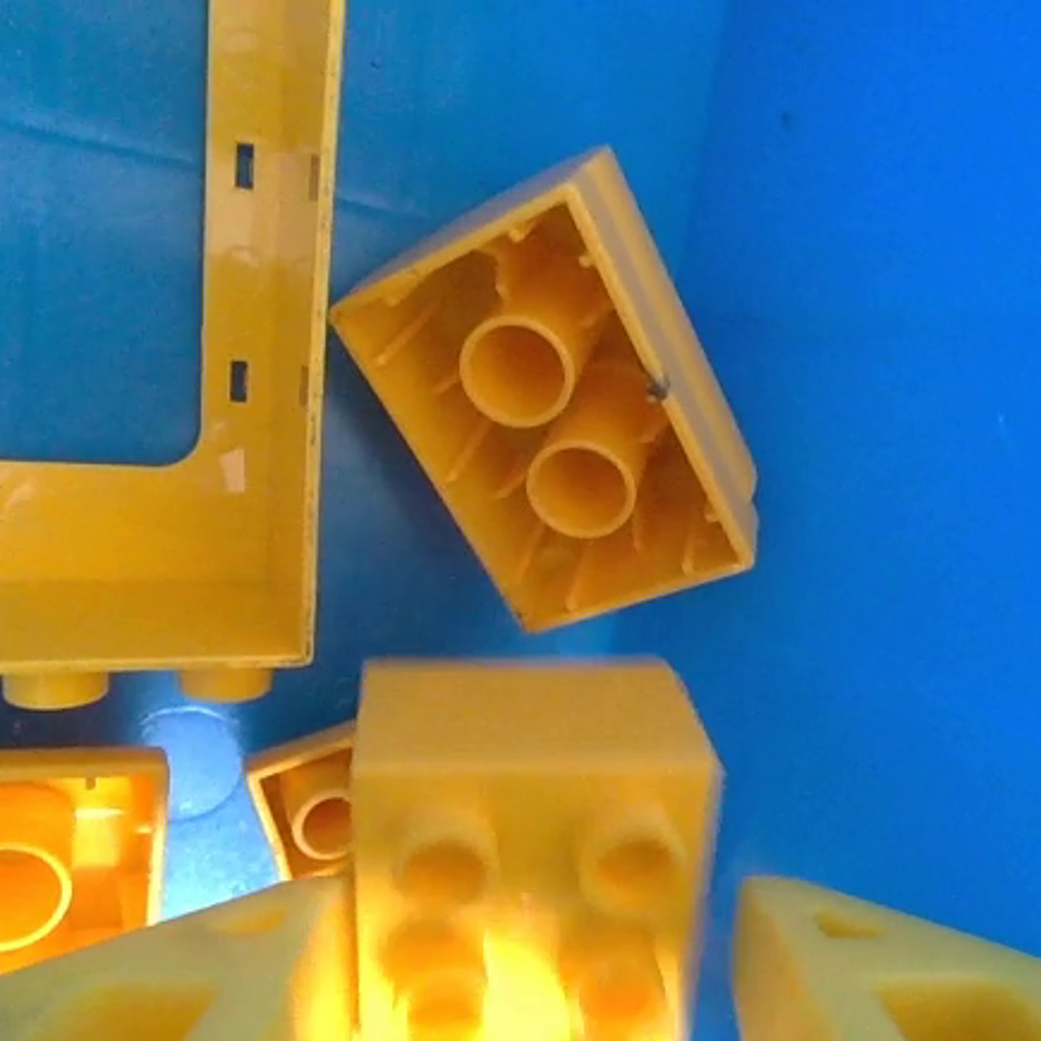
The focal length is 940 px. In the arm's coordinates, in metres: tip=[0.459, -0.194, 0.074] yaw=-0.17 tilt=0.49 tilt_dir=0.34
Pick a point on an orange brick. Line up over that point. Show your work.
Orange brick: at (527, 793)
Spot straight below the gripper: (546, 929)
Error right in the image ≈ -0.007 m
Error up in the image ≈ 0.020 m
Image right, in the arm's axes = (cos(yaw), sin(yaw)) = (cos(-0.17), sin(-0.17)) = (0.986, -0.169)
Image up, in the arm's axes = (-sin(yaw), cos(yaw)) = (0.169, 0.986)
Move = error right × image right + error up × image up = -0.007 × (0.986, -0.169) + 0.020 × (0.169, 0.986) = (-0.004, 0.021) m
New position = tip + move = (0.459, -0.194) + (-0.004, 0.021) = (0.455, -0.173) m
Length of the move = √((-0.004)² + 0.021²) = 0.021 m
Lined up before moving (within 0.02 m)? 0.021 ≥ 0.02, so no
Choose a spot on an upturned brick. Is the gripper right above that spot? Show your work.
Upturned brick: at (546, 455)
Spot straight below the gripper: (546, 929)
Error right in the image ≈ 0.009 m
Error up in the image ≈ 0.045 m
Image right, in the arm's axes = (cos(yaw), sin(yaw)) = (cos(-0.17), sin(-0.17)) = (0.986, -0.169)
Image up, in the arm's axes = (-sin(yaw), cos(yaw)) = (0.169, 0.986)
Move = error right × image right + error up × image up = 0.009 × (0.986, -0.169) + 0.045 × (0.169, 0.986) = (0.016, 0.043) m
New position = tip + move = (0.459, -0.194) + (0.016, 0.043) = (0.475, -0.151) m
Length of the move = √(0.016² + 0.043²) = 0.046 m
Lined up (within 0.02 m)? 0.046 ≥ 0.02, so no
